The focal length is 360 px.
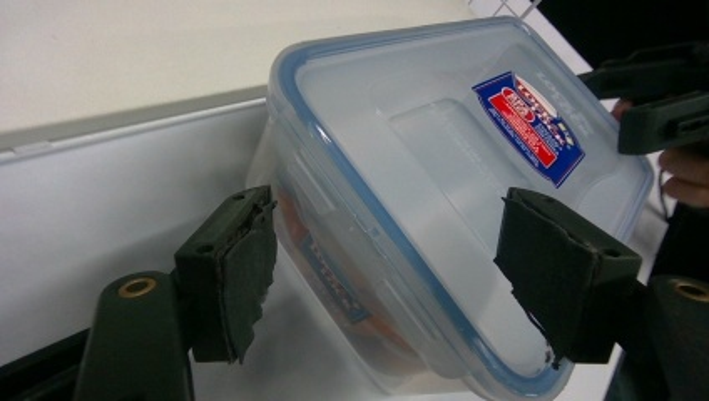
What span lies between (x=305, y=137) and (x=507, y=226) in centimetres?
5.9

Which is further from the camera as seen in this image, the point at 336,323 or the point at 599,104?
the point at 599,104

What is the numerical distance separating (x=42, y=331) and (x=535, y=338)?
13.7 centimetres

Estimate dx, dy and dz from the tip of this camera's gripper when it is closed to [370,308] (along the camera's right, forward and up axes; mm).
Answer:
(-4, 7, -28)

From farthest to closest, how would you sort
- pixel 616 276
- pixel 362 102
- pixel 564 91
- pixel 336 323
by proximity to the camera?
pixel 564 91
pixel 336 323
pixel 362 102
pixel 616 276

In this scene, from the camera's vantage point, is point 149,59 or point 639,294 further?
point 149,59

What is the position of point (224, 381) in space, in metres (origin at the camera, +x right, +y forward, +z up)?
(-0.043, 0.120, -0.060)

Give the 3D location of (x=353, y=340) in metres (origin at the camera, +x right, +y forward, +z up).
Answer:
(0.000, 0.141, -0.054)

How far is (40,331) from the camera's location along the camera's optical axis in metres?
0.10

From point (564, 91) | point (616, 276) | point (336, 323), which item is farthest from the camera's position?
point (564, 91)

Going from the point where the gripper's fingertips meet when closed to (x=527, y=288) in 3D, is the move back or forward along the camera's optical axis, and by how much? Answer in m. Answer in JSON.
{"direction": "back", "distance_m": 0.027}

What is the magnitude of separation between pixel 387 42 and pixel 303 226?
0.08 m

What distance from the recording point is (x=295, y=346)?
135 millimetres

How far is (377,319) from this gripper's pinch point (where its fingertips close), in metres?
0.03

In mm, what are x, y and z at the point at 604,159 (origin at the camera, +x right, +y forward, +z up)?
(119, 172, 20)

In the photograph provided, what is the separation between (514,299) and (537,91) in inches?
4.71

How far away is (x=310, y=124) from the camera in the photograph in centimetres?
9.9

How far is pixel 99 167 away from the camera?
0.13m

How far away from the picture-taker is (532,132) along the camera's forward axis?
150 millimetres

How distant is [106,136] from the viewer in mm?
136

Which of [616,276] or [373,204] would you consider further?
[373,204]

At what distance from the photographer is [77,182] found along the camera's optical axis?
12.7 cm

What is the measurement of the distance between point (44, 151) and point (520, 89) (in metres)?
0.19

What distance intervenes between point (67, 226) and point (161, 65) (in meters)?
0.07

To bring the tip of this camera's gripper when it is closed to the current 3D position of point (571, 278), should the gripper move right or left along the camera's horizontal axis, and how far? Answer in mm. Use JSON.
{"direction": "right", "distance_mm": 34}

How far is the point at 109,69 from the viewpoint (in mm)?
139

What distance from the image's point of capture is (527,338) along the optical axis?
0.300ft
